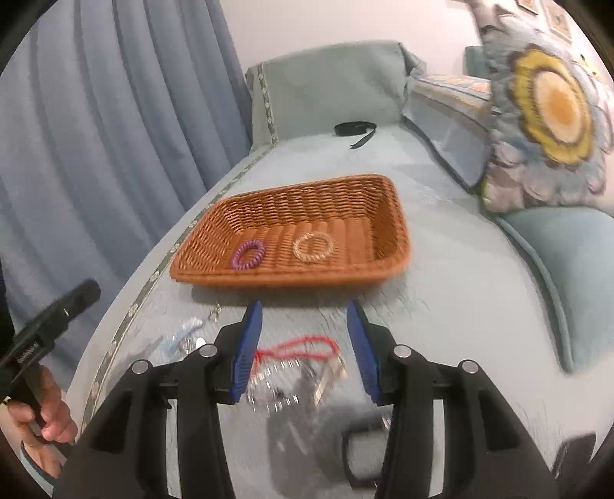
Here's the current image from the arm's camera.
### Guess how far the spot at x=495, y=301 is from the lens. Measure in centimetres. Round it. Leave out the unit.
20

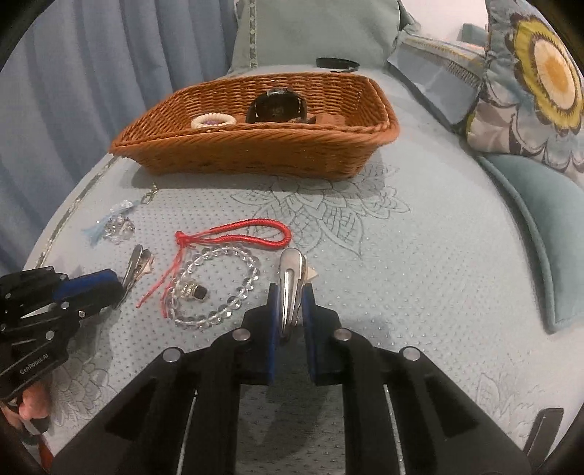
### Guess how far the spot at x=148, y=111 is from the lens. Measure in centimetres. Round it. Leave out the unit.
22

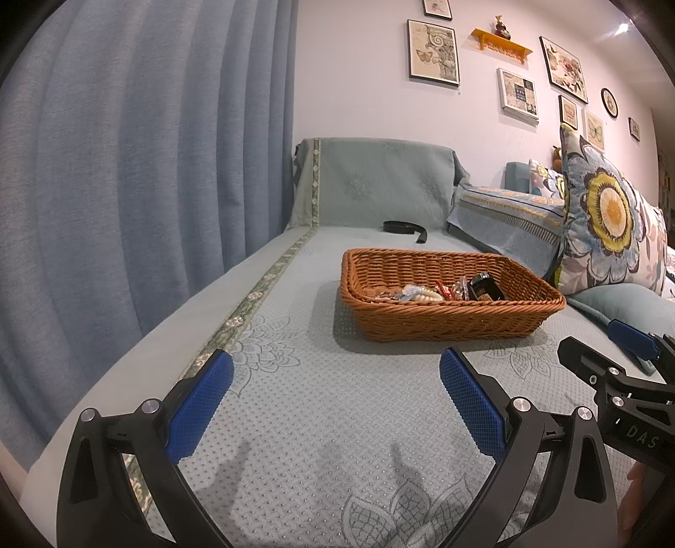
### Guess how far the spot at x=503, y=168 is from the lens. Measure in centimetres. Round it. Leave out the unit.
121

